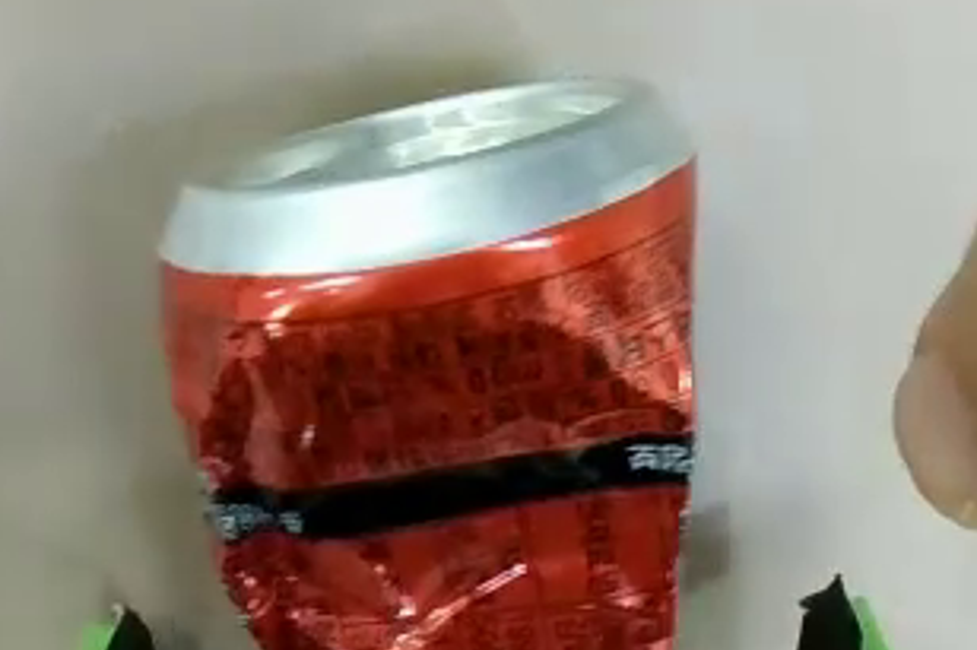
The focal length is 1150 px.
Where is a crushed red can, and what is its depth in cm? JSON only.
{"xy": [452, 410], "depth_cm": 10.0}
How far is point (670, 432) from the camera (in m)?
0.105
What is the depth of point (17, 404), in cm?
13.3
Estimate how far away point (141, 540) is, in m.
0.141
